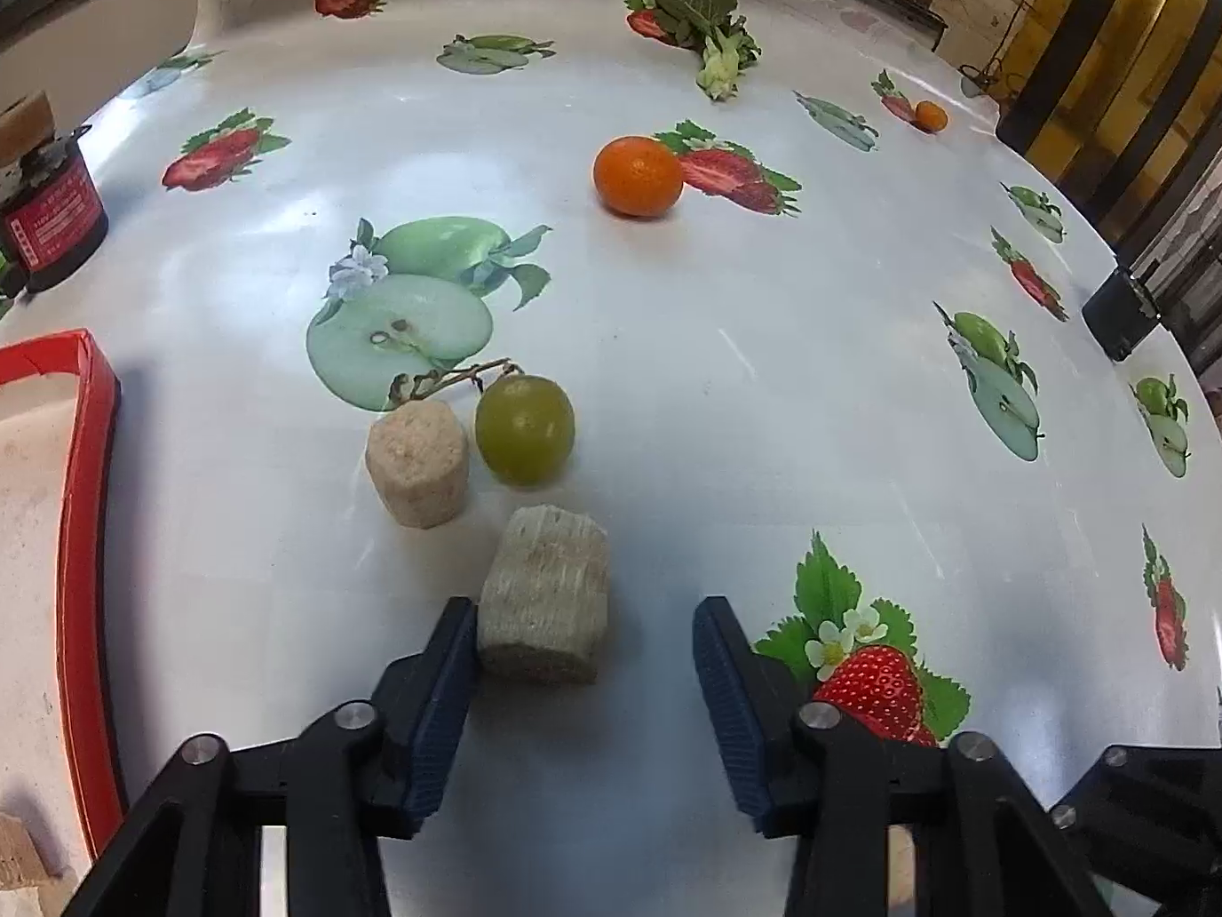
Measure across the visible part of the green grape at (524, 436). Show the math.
Real size ≈ 2.8 cm
Edges: (524, 375), (524, 487)
Size in pixels = 487 - 375 = 112 px
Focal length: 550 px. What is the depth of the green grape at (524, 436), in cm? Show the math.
Distance = focal length * real size / size in pixels = 550 * 2.8 / 112 = 13.8 cm
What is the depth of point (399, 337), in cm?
16.4
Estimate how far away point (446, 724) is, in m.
0.088
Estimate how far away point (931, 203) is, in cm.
29.6
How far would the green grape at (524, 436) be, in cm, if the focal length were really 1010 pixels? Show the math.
Distance = focal length * real size / size in pixels = 1010 * 2.8 / 112 = 25.2 cm
